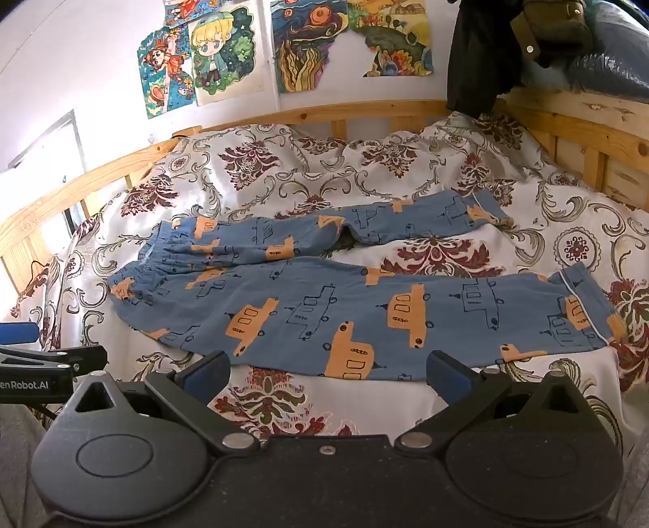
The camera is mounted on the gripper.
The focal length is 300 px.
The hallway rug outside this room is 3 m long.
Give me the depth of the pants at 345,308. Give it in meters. 0.339 m
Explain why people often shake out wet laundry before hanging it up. Shaking it out loosens wrinkles and helps it dry more evenly.
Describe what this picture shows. A black gripper faces blue patterned pants laid out on a floral-covered bed with a wooden frame, with colorful pictures on the wall behind.
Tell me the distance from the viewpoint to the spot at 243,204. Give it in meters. 0.676 m
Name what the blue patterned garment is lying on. A floral bedspread
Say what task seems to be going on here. Folding or straightening clothing
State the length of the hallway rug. 3 m
